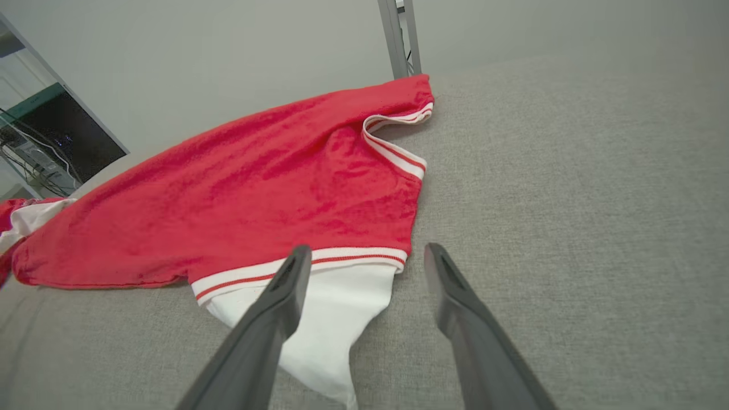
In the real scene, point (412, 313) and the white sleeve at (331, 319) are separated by 1.8 inches, point to point.
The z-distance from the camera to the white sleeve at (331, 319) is 5.9 inches.
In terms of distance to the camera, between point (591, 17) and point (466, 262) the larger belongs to point (591, 17).
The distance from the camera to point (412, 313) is 6.2 inches.
